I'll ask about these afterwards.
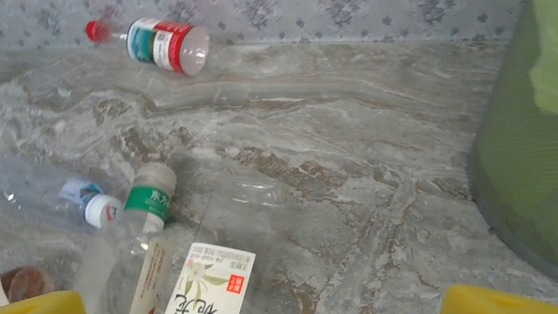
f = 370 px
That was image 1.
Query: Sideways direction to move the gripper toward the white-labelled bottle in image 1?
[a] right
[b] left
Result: [b] left
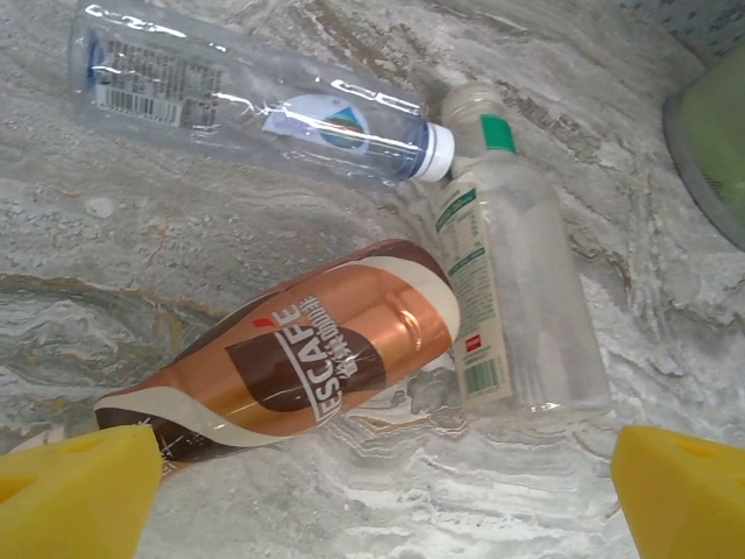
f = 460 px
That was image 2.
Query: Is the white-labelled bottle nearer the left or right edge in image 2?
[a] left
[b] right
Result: [b] right
